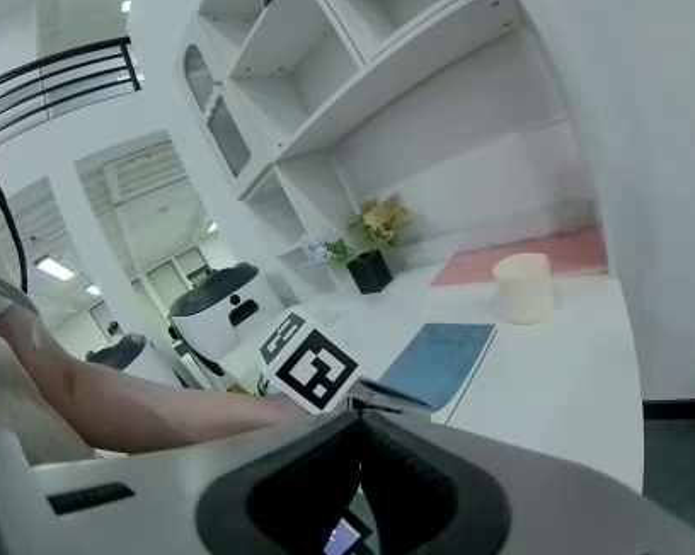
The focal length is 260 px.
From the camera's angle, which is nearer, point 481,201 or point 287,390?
point 287,390

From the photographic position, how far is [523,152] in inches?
19.95

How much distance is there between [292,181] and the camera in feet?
2.487

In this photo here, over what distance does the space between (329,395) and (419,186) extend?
0.680m

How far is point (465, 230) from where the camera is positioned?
69.3 centimetres

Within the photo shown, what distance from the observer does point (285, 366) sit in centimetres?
20.4

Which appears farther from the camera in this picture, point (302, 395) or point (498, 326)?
point (498, 326)

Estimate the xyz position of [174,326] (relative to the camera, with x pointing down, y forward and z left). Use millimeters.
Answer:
(249, 1231, 920)

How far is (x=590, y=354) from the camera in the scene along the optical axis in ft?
0.793

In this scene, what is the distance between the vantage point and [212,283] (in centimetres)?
121.3

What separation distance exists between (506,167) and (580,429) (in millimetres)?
590

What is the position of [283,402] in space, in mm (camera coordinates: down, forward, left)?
(120, 231, 63)

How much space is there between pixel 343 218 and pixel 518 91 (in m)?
0.622

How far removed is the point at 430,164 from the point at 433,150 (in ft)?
0.129

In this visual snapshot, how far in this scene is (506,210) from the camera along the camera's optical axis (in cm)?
59.6

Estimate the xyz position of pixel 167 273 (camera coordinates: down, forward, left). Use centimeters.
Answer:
(-9.9, 420.9, 324.9)

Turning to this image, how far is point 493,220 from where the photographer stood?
0.631 meters

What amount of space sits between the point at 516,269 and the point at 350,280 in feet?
1.808

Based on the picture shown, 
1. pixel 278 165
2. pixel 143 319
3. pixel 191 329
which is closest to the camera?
pixel 278 165

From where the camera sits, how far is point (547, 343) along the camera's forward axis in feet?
0.989

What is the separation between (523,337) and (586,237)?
0.330m

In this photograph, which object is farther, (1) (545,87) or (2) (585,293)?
(1) (545,87)

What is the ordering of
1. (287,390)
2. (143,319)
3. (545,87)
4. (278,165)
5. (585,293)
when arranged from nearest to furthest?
(287,390) → (585,293) → (545,87) → (278,165) → (143,319)
